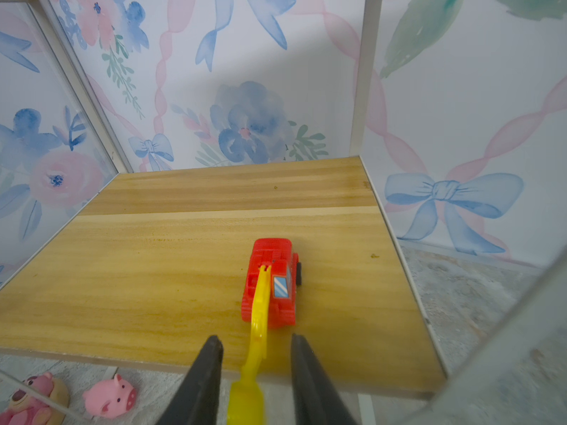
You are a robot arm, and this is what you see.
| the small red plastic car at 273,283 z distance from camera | 12.1 cm |
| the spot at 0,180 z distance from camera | 38.9 cm |
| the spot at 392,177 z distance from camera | 36.8 cm |
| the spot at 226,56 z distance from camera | 34.9 cm |
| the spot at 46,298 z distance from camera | 15.1 cm |
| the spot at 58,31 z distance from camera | 41.5 cm |
